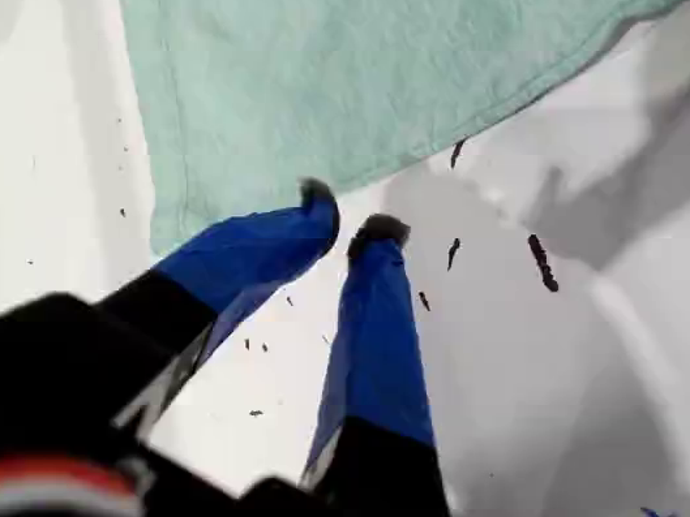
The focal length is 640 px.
I'd like the distance from the camera to the spot at (448, 384).
A) 0.394 m
B) 0.099 m
C) 0.197 m
D) 0.786 m
C
At what distance from the camera does the spot at (685, 8) appear?
A) 0.144 m
B) 0.219 m
A
Compute the norm of the vector from the spot at (613, 104) to the spot at (481, 134).
A) 0.056 m
B) 0.034 m
B
